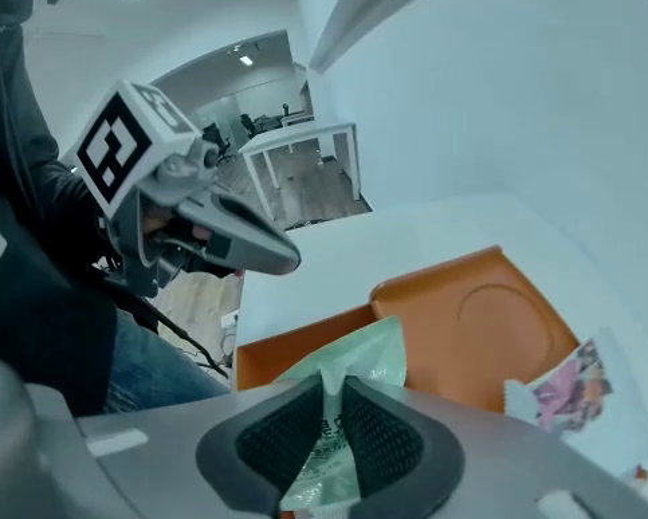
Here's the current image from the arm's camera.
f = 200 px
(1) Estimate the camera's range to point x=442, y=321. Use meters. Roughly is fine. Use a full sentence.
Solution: In camera coordinates, point x=442, y=321 has a depth of 0.13 m.
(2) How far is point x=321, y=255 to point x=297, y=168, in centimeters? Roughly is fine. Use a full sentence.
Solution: The direct distance between point x=321, y=255 and point x=297, y=168 works out to 326 cm.
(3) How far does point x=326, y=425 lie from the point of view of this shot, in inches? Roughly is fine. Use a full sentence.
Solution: From where the picture was taken, point x=326, y=425 is about 4 in away.
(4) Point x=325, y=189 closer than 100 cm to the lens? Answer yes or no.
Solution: no
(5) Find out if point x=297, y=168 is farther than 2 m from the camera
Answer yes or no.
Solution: yes
